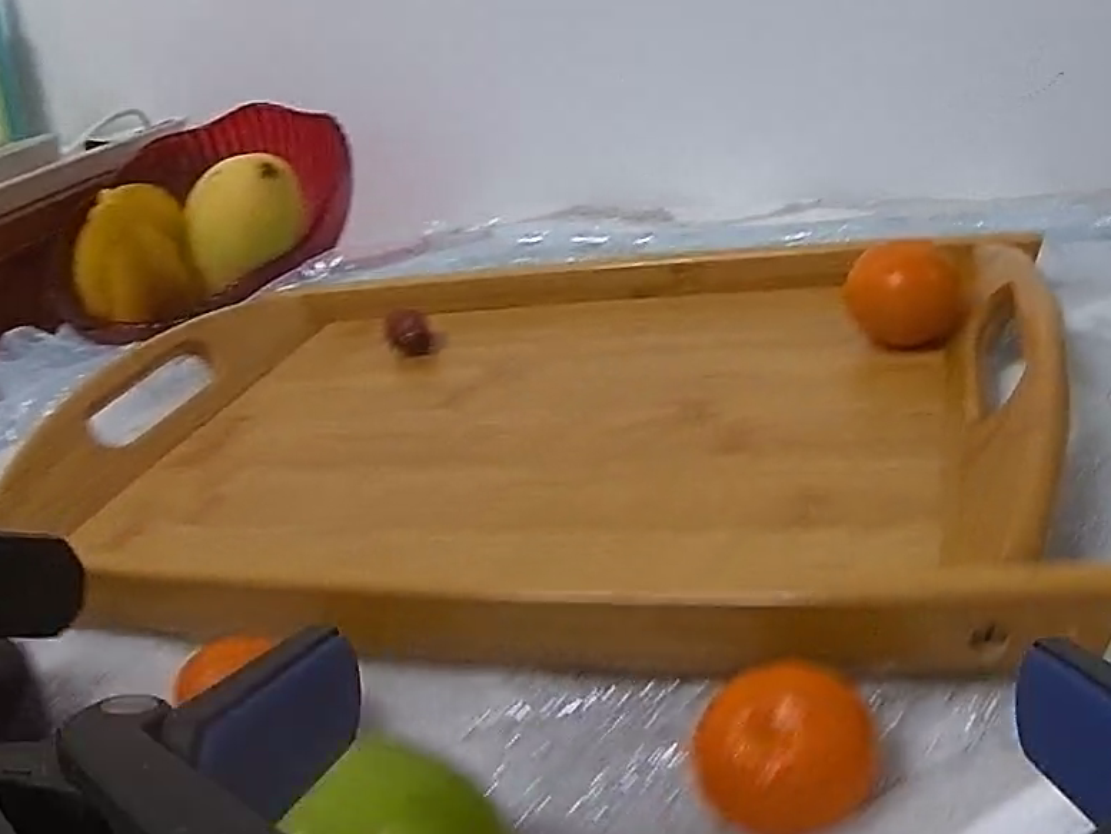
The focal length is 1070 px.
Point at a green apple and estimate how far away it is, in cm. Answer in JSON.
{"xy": [398, 821], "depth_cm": 16.1}
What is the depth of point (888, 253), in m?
0.38
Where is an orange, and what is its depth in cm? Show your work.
Location: (787, 744)
Edge pixels: (695, 772), (874, 728)
Size in pixels = √((874 - 695)² + (772 - 728)²) = 184 px
Actual size ≈ 3.6 cm
Distance from the camera = focal length × actual size / size in pixels = 1070 × 3.6 / 184 = 20.9 cm
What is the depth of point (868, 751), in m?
0.19
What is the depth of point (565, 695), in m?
0.25
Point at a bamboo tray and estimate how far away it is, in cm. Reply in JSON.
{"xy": [668, 467], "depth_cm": 32.6}
